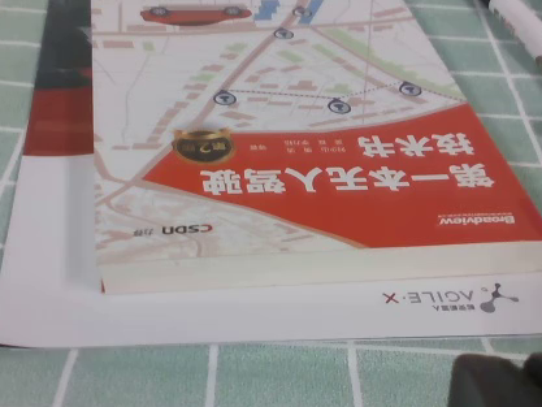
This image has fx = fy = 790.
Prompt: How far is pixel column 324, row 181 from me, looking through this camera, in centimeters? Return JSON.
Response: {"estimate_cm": 34.4}

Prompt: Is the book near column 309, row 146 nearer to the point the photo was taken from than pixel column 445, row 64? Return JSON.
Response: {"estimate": true}

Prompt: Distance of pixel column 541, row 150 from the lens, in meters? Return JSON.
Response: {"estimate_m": 0.393}

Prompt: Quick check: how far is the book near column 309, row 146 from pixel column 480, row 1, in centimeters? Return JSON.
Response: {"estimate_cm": 21.2}

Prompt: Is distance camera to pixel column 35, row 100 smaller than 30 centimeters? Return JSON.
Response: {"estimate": false}

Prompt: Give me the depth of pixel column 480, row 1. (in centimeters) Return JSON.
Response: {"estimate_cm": 51.6}

